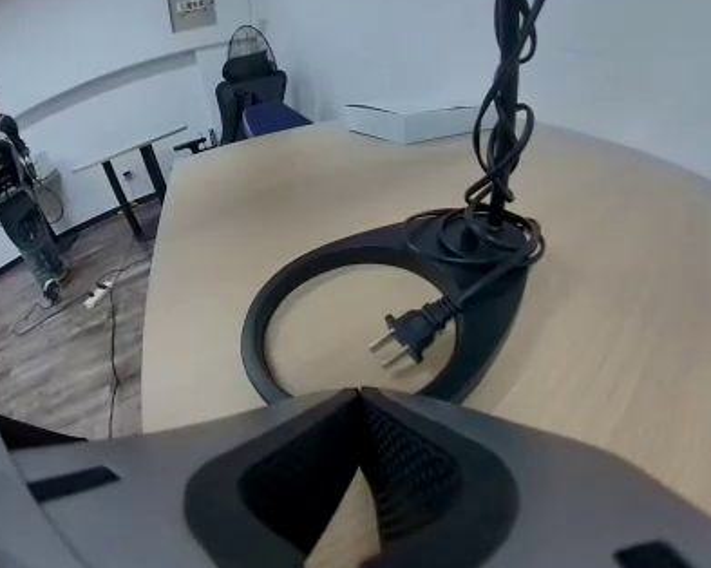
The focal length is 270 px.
What's nearer the camera in this picture, pixel x=525, y=210 or pixel x=516, y=234?
Pixel x=516, y=234 is closer.
Need depth of pixel x=322, y=335 from the camera. (in m) No need to be exact.
The depth is 0.17 meters.
How far is the plug @ x=404, y=335 to pixel x=322, y=335, in m? No need to be exact.
They're about 0.05 meters apart.
